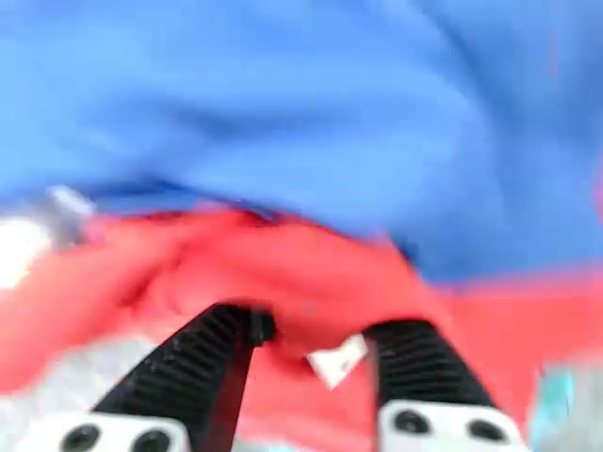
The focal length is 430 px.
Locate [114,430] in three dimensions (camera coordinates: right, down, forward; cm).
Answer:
(-2.9, 3.5, 7.2)

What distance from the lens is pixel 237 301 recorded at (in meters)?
0.123

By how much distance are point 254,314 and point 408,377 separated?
46mm

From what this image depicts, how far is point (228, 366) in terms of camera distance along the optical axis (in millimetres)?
95

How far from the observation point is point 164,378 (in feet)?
0.290

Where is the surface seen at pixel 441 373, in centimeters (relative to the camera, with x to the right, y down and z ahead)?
(3.2, 3.2, 9.0)

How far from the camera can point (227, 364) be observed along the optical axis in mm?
95

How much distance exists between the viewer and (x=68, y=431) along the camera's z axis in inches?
2.82

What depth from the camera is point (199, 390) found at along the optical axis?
0.086 m

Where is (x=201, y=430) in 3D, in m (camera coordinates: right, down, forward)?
(-0.016, 0.038, 0.078)

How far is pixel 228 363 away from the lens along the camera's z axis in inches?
3.76

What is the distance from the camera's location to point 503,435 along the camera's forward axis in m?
0.074

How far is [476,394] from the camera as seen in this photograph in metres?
0.085
